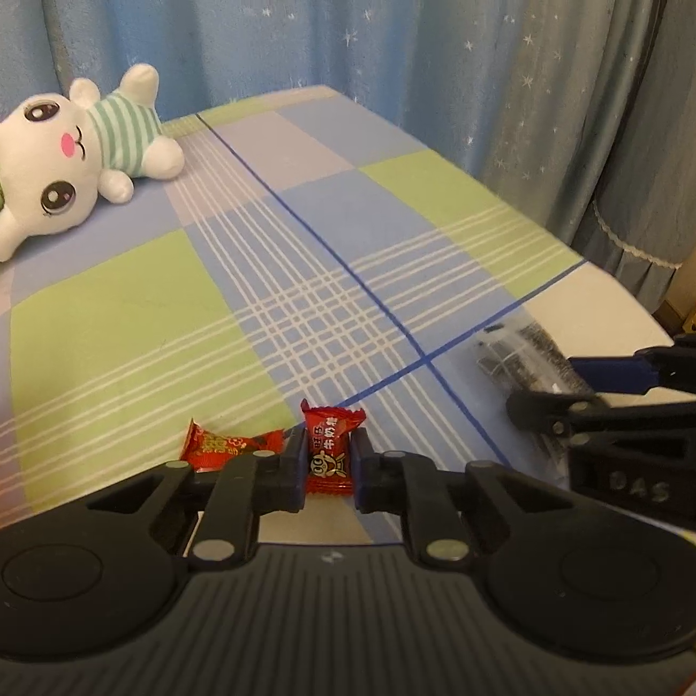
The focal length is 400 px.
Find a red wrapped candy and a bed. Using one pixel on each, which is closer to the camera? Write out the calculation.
Red wrapped candy: at (330, 453), depth ≈ 14.2 cm
Bed: at (137, 332), depth ≈ 20.9 cm
Compare the depths: 14.2 < 20.9
Closer to the camera: red wrapped candy
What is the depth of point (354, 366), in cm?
19.7
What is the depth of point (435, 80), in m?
0.588
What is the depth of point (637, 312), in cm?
22.0
